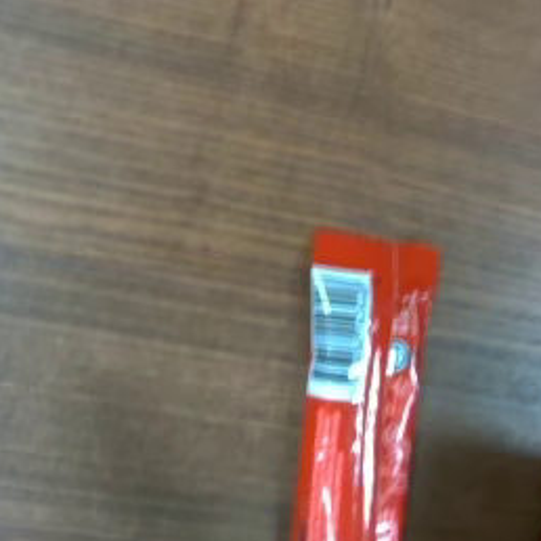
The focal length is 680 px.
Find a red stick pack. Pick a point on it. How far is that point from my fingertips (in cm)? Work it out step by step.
Where the fingertips would meet: at (227, 469), depth ≈ 9.5 cm
Red stick pack: at (372, 275), depth ≈ 17.7 cm
Ahead = object depth − fingertip depth = 17.7 − 9.5 = 8.2 cm
Right of the fingertips ≈ 3.7 cm
Down from the fingertips ≈ -2.1 cm
Distance = √(ahead² + right² + down²) = √(8.2² + 3.7² + (-2.1)²) = 9.2 cm
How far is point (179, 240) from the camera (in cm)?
17.3
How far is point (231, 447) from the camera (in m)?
0.18
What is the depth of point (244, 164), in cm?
17.6
